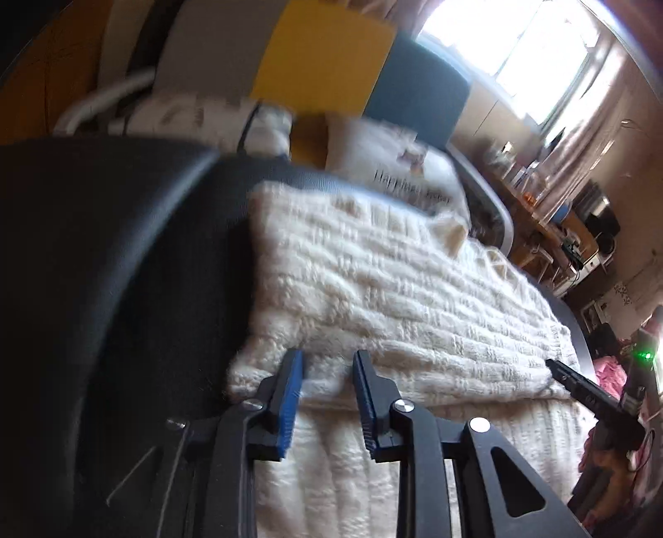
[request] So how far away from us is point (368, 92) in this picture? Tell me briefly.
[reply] Around 0.649 m.
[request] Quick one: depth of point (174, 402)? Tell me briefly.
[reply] Roughly 0.096 m from the viewpoint.
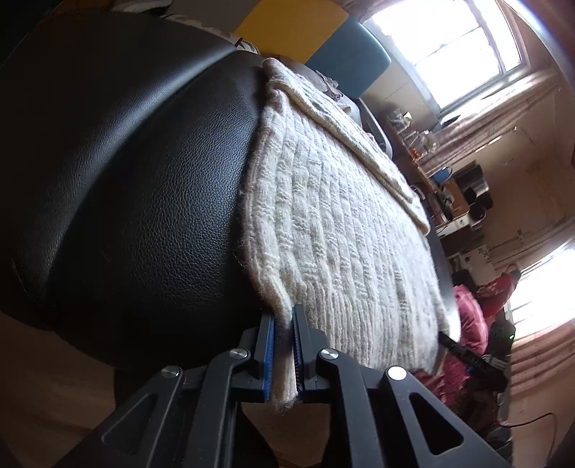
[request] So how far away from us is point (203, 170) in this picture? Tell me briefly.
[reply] Around 0.130 m.
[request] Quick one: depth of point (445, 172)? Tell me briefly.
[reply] Roughly 1.583 m from the viewpoint.
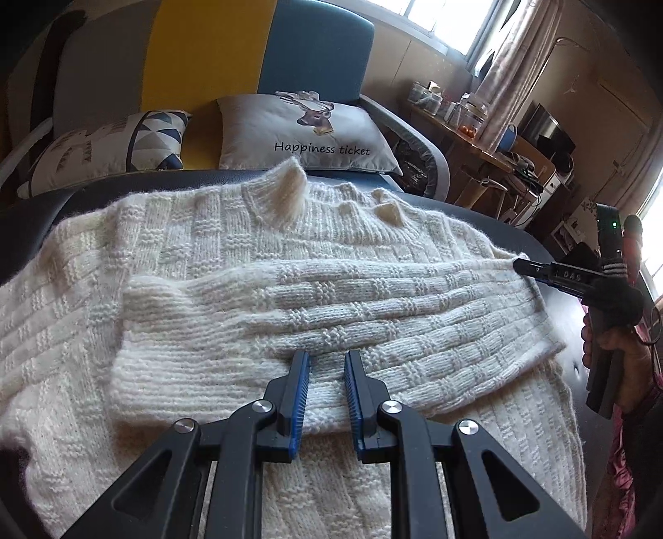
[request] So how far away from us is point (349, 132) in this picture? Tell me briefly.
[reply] Around 0.618 m.
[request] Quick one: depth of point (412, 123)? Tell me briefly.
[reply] Roughly 1.112 m from the viewpoint.
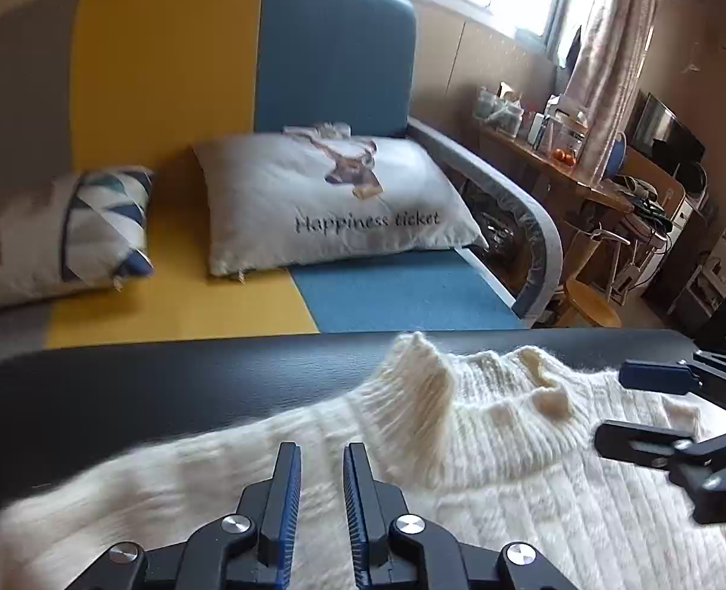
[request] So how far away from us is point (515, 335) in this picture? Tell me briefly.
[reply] Around 0.276 m.
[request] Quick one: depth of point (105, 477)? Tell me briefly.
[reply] Roughly 0.102 m from the viewpoint.
